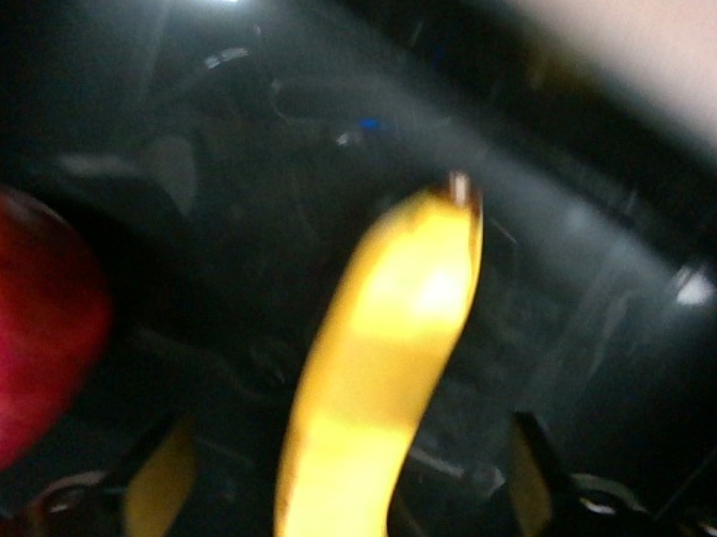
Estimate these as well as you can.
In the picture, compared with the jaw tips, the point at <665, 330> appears higher.
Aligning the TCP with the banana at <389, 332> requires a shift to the right.
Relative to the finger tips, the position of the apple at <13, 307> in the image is higher.
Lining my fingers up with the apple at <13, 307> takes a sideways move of 7.8 centimetres to the left.
